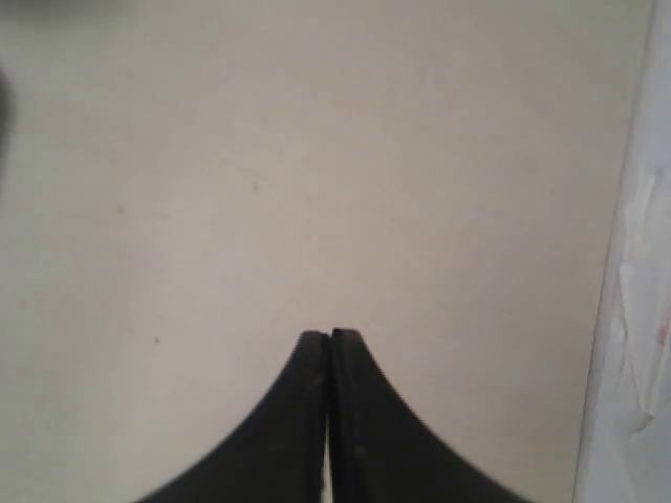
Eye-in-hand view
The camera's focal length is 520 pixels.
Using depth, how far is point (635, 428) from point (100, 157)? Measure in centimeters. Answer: 51.7 cm
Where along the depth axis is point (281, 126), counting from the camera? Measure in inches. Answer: 14.4 in
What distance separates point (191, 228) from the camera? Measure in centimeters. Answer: 33.9 cm
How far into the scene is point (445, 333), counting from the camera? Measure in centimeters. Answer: 41.6 cm
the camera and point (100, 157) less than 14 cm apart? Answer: no
